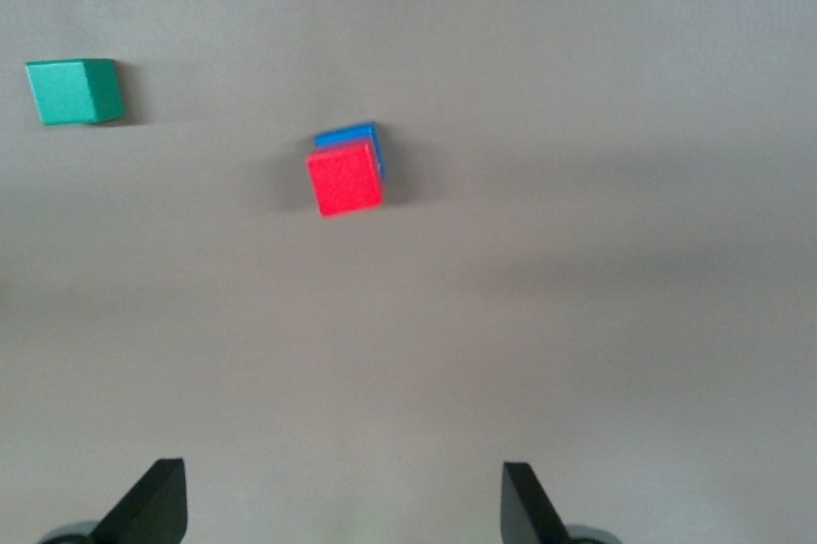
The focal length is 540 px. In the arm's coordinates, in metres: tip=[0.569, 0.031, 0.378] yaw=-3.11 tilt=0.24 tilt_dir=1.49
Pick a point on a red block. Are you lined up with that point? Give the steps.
Red block: pixel (343, 170)
Where the gripper would land: (379, 208)
Error right in the picture: about -0.024 m
Error up in the picture: about 0.050 m
Picture right, in the arm's axes = (cos(yaw), sin(yaw)) = (cos(-3.11), sin(-3.11)) = (-1.000, -0.032)
Picture up, in the arm's axes = (-sin(yaw), cos(yaw)) = (0.032, -1.000)
Move = error right * picture right + error up * picture up = -0.024 * (-1.000, -0.032) + 0.050 * (0.032, -1.000) = (0.026, -0.049) m
New position = tip + move = (0.569, 0.031) + (0.026, -0.049) = (0.595, -0.018) m
Distance to move = sqrt(0.026^2 + (-0.049)^2) = 0.055 m
Lined up (within 0.02 m)? 0.055 >= 0.02, so no
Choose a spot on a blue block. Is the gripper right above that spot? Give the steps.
Blue block: pixel (361, 131)
Where the gripper would land: (379, 208)
Error right in the picture: about -0.013 m
Error up in the picture: about 0.075 m
Picture right, in the arm's axes = (cos(yaw), sin(yaw)) = (cos(-3.11), sin(-3.11)) = (-1.000, -0.032)
Picture up, in the arm's axes = (-sin(yaw), cos(yaw)) = (0.032, -1.000)
Move = error right * picture right + error up * picture up = -0.013 * (-1.000, -0.032) + 0.075 * (0.032, -1.000) = (0.015, -0.075) m
New position = tip + move = (0.569, 0.031) + (0.015, -0.075) = (0.584, -0.044) m
Distance to move = sqrt(0.015^2 + (-0.075)^2) = 0.076 m
Lined up (within 0.02 m)? 0.076 >= 0.02, so no
